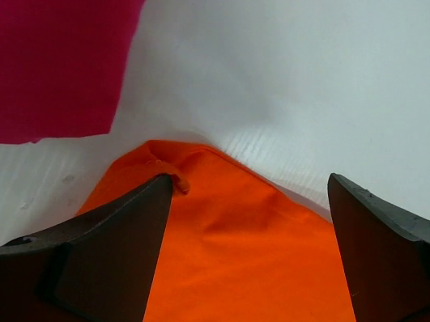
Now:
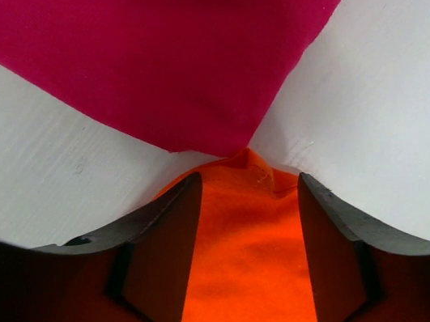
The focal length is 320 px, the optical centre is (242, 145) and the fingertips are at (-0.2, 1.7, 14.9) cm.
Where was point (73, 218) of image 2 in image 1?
out of view
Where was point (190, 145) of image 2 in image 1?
[48, 132]
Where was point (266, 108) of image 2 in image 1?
[119, 83]
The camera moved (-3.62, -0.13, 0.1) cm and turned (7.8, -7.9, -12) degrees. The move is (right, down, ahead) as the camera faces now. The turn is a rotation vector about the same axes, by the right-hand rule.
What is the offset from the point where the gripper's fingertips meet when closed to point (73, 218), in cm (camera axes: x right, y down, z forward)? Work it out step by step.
Match in image 1: out of view, so can't triangulate
Depth ≈ 16.7 cm
Right of the camera = (x - centre x) × depth / focal length = (73 - 242) × 16.7 / 320 = -8.8 cm
Down from the camera = (y - centre y) × depth / focal length = (218 - 145) × 16.7 / 320 = 3.8 cm
From the fingertips = (right, down, depth) - fingertips = (-8.8, 3.8, 16.7) - (-0.2, 1.7, 14.9) = (-8.6, 2.1, 1.8) cm
Between the fingers? no
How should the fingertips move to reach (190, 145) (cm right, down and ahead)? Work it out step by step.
Match in image 1: (48, 132)
Lens distortion: small
Without the rotation = (48, 132) rotated by (-7.8, 7.9, 12) degrees = (106, 142)
Disparity in x = 106 - 190 = -84 px
Pixels from centre = 106 - 242 = -136 px
Depth = (focal length × move right - pixels from centre × move ahead) / disparity = (320 × (-3.62) - (-136) × 0.1) / (-84) = (-1158.4 - (-13.6)) / (-84) = -1144.8 / (-84) = 13.6 cm
Right of the camera = (x - centre x) × depth / focal length = (190 - 242) × 13.6 / 320 = -2.2 cm
Down from the camera = (y - centre y) × depth / focal length = (145 - 145) × 13.6 / 320 = 0.0 cm
From the fingertips = (right, down, depth) - fingertips = (-2.2, 0.0, 13.6) - (-0.2, 1.7, 14.9) = (-2.0, -1.7, -1.3) cm
Between the fingers? no
